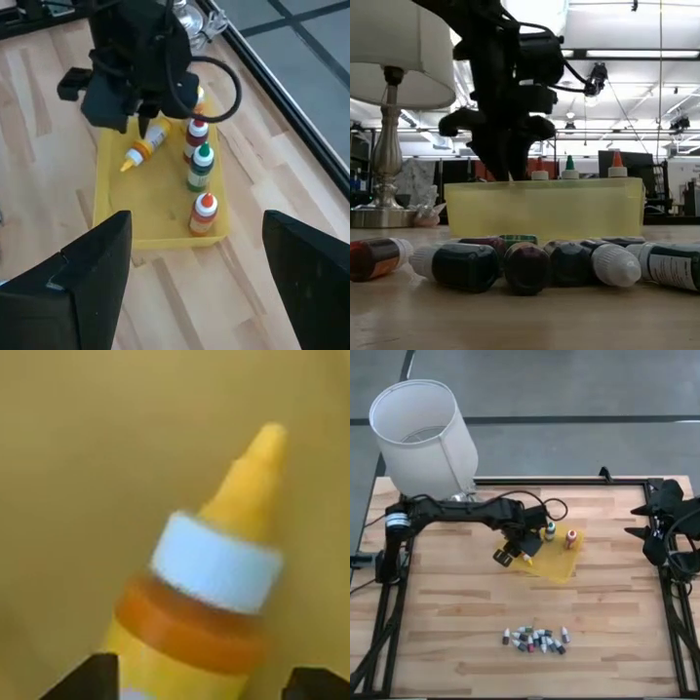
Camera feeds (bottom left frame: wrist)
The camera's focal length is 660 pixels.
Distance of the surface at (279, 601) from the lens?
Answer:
I'd estimate 170 mm.
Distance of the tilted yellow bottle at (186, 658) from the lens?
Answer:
I'd estimate 140 mm.
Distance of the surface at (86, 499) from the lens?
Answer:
I'd estimate 171 mm.
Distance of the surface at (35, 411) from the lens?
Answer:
I'd estimate 169 mm.
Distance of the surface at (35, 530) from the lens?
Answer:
I'd estimate 173 mm.
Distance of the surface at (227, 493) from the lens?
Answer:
I'd estimate 146 mm.
